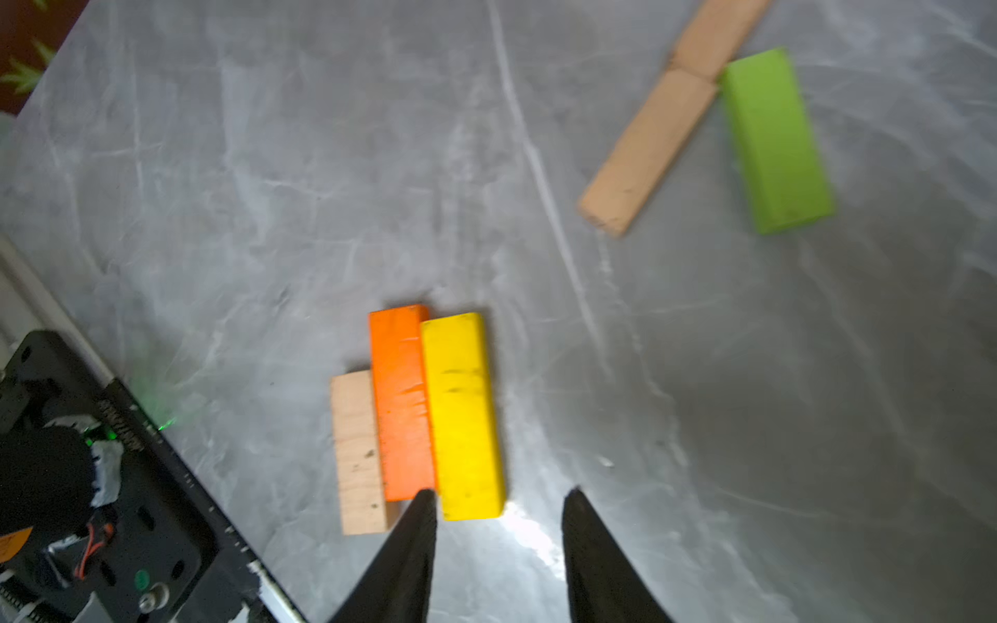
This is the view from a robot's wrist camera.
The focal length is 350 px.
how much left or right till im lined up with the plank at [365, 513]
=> 2.6 inches left
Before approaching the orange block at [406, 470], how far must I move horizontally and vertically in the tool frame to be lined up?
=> 1.8 inches left / 2.2 inches down
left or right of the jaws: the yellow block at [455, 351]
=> Left
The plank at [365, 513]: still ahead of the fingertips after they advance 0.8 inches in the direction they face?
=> Yes
